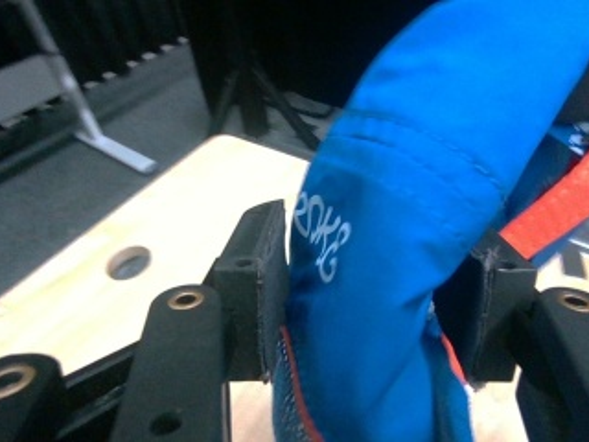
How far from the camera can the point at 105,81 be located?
2175 millimetres

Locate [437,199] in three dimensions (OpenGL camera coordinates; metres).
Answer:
(0.025, 0.004, -0.068)

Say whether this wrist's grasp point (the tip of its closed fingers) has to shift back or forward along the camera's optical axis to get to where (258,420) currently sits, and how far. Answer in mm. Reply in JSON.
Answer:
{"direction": "forward", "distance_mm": 213}

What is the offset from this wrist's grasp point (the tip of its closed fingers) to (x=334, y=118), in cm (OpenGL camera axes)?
(15.5, 44.7, -160.0)

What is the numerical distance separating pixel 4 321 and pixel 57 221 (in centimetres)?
116.1

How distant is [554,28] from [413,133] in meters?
0.033

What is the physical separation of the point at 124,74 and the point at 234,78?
1.069 m

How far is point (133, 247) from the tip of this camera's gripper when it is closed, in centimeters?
42.0

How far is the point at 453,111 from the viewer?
0.069 m

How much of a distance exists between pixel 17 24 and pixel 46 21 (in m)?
0.191

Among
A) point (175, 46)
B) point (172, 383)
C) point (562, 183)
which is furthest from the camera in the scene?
point (175, 46)

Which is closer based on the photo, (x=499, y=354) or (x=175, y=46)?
(x=499, y=354)

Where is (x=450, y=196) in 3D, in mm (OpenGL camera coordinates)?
(27, 4, -68)

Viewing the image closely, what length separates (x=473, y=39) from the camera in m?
0.071

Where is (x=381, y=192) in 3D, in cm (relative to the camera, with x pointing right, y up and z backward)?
(1.6, 0.5, -7.1)

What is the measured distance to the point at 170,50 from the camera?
239.2 centimetres

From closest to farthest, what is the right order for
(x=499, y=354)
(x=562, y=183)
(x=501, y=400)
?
(x=499, y=354)
(x=562, y=183)
(x=501, y=400)

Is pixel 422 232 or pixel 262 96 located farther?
pixel 262 96

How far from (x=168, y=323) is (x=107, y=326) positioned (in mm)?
387

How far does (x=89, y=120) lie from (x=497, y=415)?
1.788 metres

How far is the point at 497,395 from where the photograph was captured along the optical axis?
1.035 feet

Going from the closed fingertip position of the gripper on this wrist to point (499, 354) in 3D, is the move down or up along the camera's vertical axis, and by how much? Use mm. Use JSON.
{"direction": "down", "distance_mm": 18}

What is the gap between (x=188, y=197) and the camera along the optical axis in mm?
531

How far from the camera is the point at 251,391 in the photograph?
344mm

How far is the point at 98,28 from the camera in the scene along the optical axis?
79.73 inches

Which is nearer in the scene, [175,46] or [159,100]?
[159,100]

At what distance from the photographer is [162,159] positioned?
5.369ft
